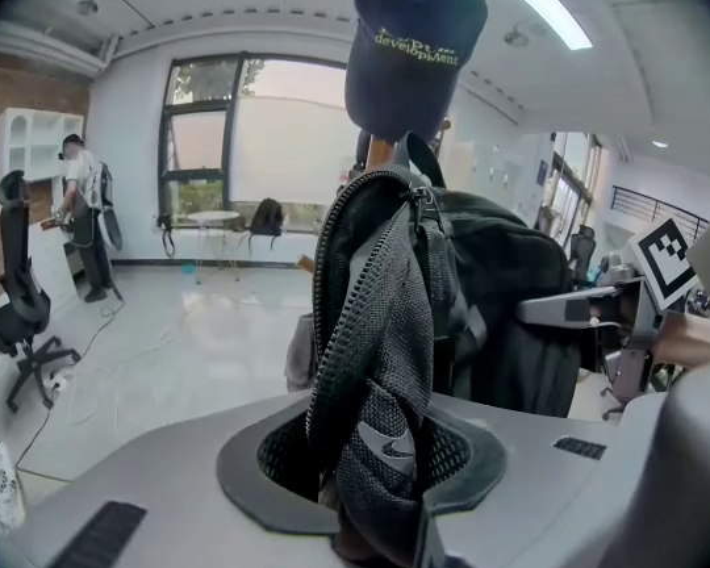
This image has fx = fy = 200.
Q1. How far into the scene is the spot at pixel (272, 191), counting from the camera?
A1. about 6.9 feet

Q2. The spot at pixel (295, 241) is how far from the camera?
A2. about 7.1 feet

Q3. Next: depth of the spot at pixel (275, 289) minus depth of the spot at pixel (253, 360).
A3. about 2.5 feet

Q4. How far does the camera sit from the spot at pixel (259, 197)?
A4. about 6.9 feet

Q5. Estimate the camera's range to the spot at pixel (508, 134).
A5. about 6.9 feet

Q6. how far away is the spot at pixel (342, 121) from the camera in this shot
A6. about 6.5 feet

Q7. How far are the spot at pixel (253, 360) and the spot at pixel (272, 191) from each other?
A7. about 6.2 feet

